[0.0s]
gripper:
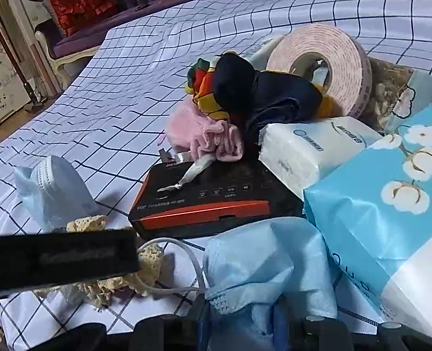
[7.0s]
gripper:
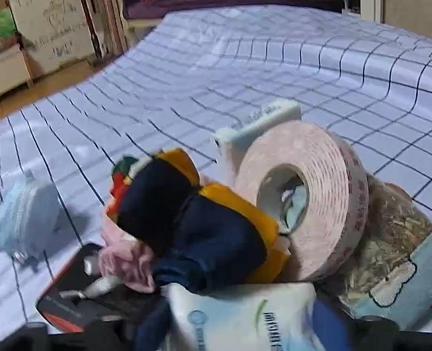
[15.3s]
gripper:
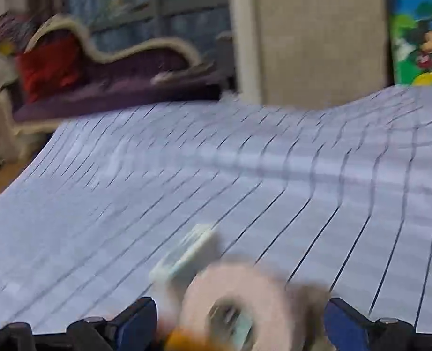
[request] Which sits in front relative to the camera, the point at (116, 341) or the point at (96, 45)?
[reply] point at (116, 341)
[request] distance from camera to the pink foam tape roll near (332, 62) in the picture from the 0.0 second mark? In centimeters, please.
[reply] 23.8
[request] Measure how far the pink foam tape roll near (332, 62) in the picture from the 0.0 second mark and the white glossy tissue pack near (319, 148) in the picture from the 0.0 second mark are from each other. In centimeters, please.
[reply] 9.6
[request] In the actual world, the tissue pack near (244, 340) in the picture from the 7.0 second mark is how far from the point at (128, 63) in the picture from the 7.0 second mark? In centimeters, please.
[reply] 81.2
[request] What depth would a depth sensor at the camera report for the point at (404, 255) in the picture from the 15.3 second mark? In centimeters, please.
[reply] 29.9
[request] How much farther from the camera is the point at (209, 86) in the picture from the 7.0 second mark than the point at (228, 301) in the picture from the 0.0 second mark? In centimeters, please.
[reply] 37.4
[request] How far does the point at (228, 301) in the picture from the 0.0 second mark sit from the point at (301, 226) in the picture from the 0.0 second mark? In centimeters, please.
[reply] 5.2
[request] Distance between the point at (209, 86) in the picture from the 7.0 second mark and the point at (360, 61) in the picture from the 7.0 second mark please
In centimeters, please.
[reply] 21.3
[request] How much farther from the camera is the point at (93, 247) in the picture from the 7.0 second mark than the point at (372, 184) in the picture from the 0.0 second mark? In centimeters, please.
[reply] 8.5
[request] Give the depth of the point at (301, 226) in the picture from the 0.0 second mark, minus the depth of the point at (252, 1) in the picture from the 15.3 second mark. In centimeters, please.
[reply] -67.1
